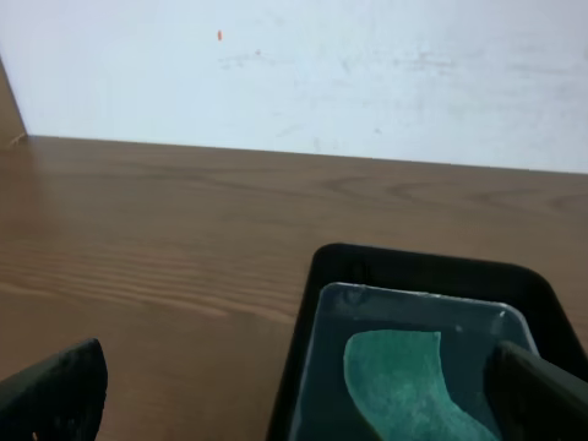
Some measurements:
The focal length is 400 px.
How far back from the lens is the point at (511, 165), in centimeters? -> ~57.5 centimeters
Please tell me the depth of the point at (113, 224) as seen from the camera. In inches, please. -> ~17.4 inches
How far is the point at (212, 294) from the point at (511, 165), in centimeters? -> ~47.2 centimeters
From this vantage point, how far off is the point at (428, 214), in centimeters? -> ~46.8 centimeters
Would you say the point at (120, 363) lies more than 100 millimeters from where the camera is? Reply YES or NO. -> YES
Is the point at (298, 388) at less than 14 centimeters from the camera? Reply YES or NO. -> NO
